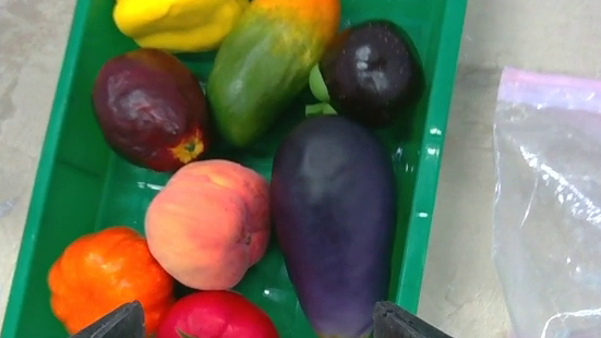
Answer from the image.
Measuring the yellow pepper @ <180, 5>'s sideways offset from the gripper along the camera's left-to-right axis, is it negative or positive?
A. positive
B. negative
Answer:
B
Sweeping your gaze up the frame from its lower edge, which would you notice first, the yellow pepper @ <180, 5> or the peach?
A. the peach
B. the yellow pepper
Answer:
A
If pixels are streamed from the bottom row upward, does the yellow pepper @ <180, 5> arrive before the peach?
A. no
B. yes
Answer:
A
